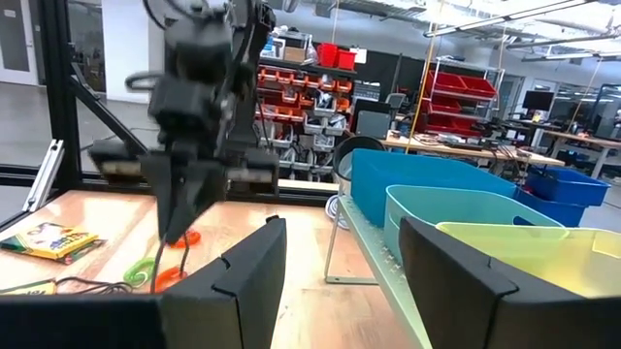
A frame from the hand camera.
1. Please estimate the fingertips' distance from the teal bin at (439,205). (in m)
~0.279 m
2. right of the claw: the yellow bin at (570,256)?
Yes
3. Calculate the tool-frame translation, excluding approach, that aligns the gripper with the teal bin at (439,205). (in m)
Right by 0.133 m, down by 0.100 m
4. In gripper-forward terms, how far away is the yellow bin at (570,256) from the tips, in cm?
~13.7 cm
